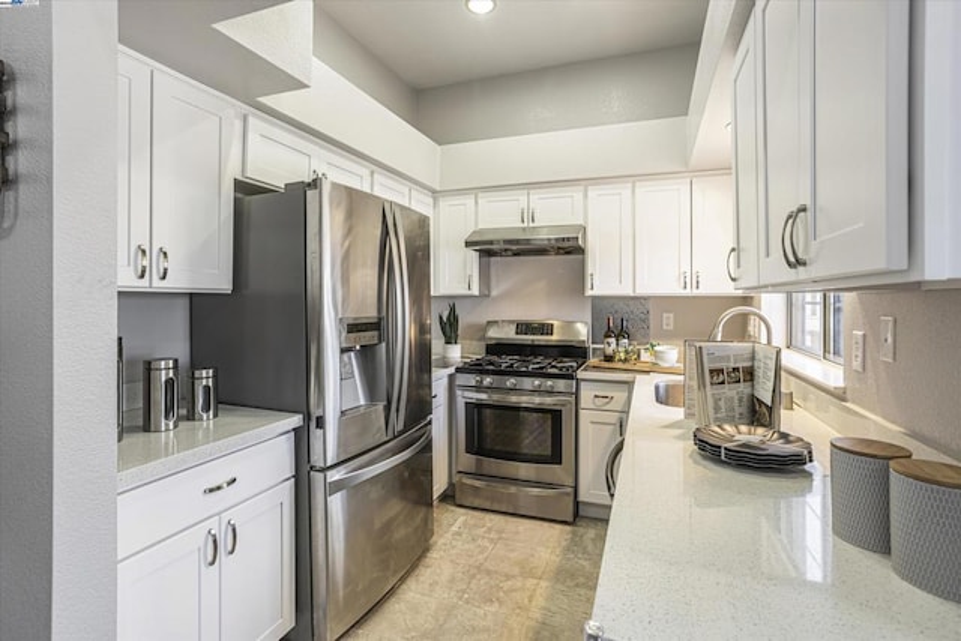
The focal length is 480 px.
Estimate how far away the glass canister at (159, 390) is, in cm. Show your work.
Opposite edges: (161, 357), (161, 432)
Actual span ≈ 25.2 cm
Span in pixels = 432 − 357 = 75 px
Depth = focal length × actual span / span in pixels = 480 × 25.2 / 75 = 161.3 cm
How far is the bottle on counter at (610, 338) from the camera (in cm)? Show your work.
Opposite edges: (609, 315), (609, 361)
Actual span ≈ 32.3 cm
Span in pixels = 361 − 315 = 46 px
Depth = focal length × actual span / span in pixels = 480 × 32.3 / 46 = 337.0 cm
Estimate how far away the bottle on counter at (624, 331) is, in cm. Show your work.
Opposite edges: (623, 317), (623, 350)
Actual span ≈ 23.6 cm
Span in pixels = 350 − 317 = 33 px
Depth = focal length × actual span / span in pixels = 480 × 23.6 / 33 = 343.3 cm
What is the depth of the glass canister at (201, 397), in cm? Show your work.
Opposite edges: (202, 367), (202, 421)
Actual span ≈ 19.6 cm
Span in pixels = 421 − 367 = 54 px
Depth = focal length × actual span / span in pixels = 480 × 19.6 / 54 = 174.2 cm
